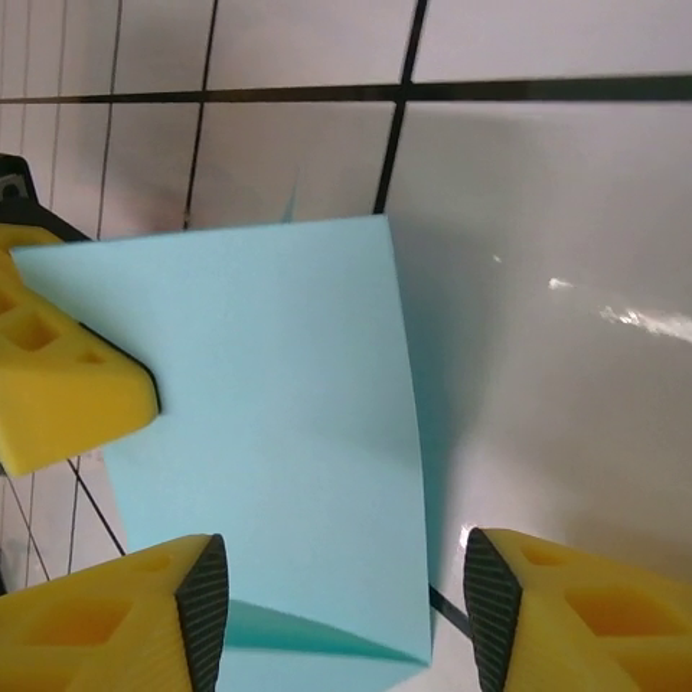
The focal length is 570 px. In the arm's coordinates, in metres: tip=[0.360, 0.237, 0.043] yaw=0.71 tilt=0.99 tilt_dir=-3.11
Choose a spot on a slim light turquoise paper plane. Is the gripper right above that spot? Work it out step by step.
Slim light turquoise paper plane: at (278, 447)
Spot straight below the gripper: (464, 532)
Error right in the picture ≈ -0.032 m
Error up in the picture ≈ 0.016 m
Picture right, in the arm's axes = (cos(yaw), sin(yaw)) = (cos(0.71), sin(0.71)) = (0.758, 0.652)
Picture up, in the arm's axes = (-sin(yaw), cos(yaw)) = (-0.652, 0.758)
Move = error right × picture right + error up × picture up = -0.032 × (0.758, 0.652) + 0.016 × (-0.652, 0.758) = (-0.035, -0.009) m
Target = tip + move = (0.360, 0.237) + (-0.035, -0.009) = (0.325, 0.228) m
Distance to move = √((-0.035)² + (-0.009)²) = 0.036 m
Lined up (within 0.02 m)? 0.036 ≥ 0.02, so no
